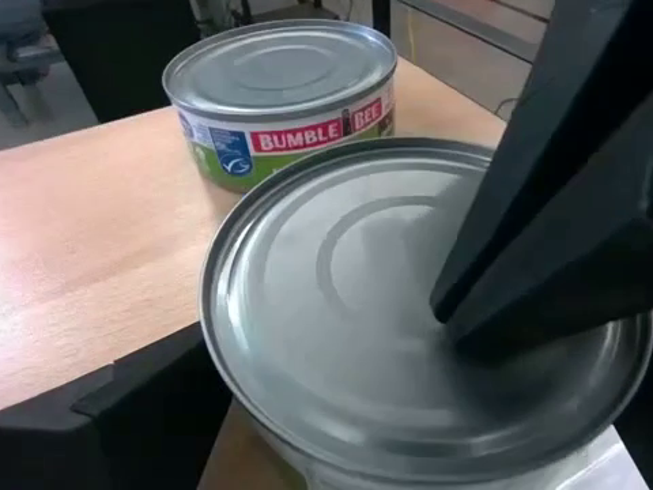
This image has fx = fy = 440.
Q: Identify the one nearer the gripper fingertips: the silver-lidded can or the green label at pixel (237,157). Use a full sentence.
A: From the fingertips, the nearer of the silver-lidded can and the green label is the silver-lidded can.
